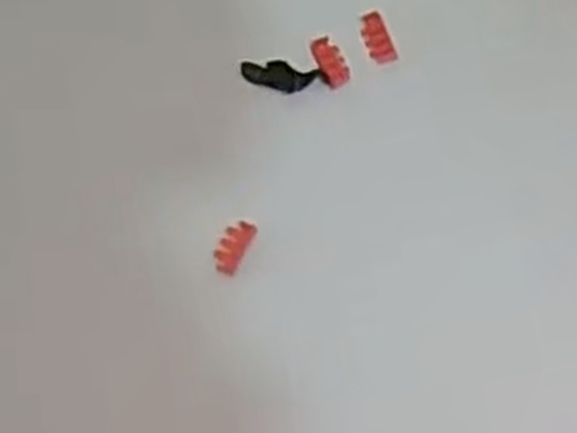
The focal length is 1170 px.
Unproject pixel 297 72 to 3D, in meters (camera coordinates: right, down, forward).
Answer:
(0.002, -0.029, 0.238)

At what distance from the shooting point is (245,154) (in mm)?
235

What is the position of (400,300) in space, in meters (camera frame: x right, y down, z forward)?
(0.022, 0.016, 0.231)

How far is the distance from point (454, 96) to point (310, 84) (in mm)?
30

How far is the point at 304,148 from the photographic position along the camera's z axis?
0.24 metres

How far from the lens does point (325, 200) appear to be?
0.23m

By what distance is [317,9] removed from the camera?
242mm

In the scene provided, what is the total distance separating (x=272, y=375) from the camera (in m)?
0.23

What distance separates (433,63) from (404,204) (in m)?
0.03

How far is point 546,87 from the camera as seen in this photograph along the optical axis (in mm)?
238

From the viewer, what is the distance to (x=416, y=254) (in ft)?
0.76

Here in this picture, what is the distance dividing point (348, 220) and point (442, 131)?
1.06 inches

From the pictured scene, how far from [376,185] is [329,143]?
0.043 ft

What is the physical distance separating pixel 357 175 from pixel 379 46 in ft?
0.09

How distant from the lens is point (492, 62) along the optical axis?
9.43 inches

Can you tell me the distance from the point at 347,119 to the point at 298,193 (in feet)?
0.06

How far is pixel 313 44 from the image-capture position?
0.24 m

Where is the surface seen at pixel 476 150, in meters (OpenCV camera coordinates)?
(0.038, -0.013, 0.236)
